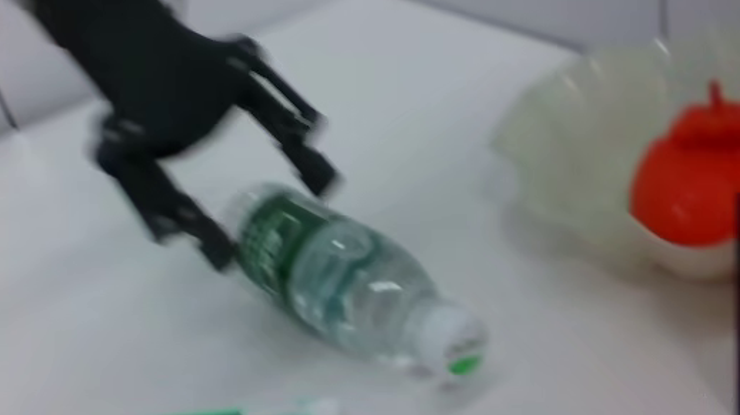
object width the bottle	64 millimetres
